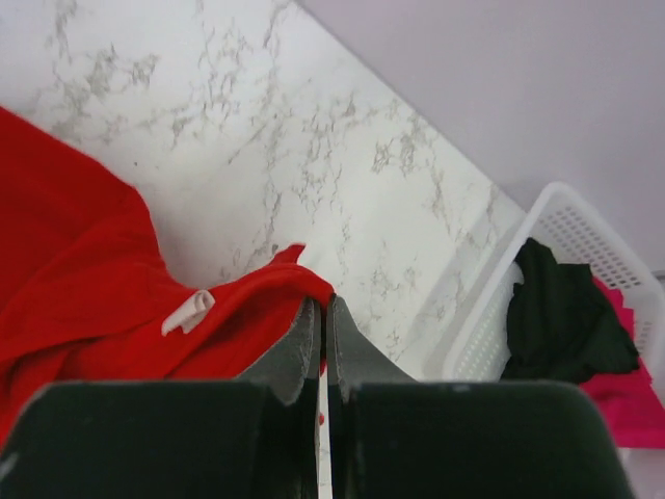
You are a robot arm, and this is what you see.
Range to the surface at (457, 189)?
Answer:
61.5 centimeters.
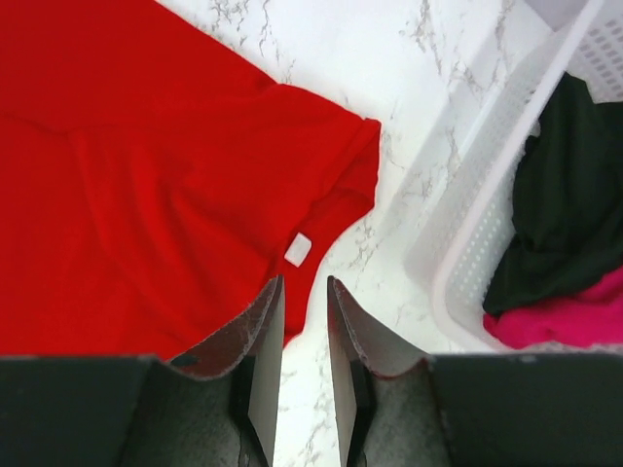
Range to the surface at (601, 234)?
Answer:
33.6 centimeters.
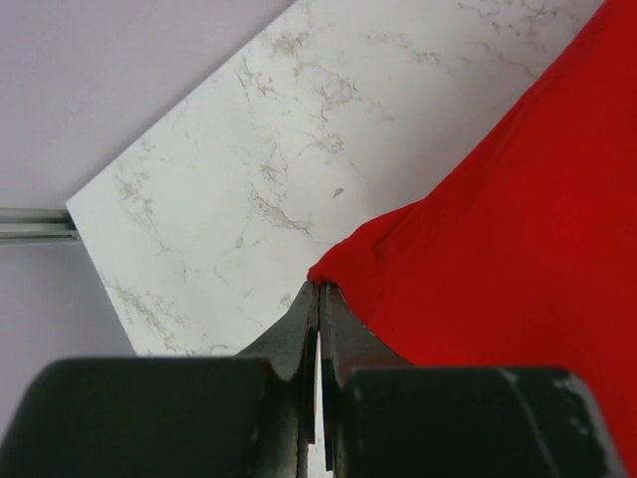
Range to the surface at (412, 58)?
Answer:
32.3 centimeters.
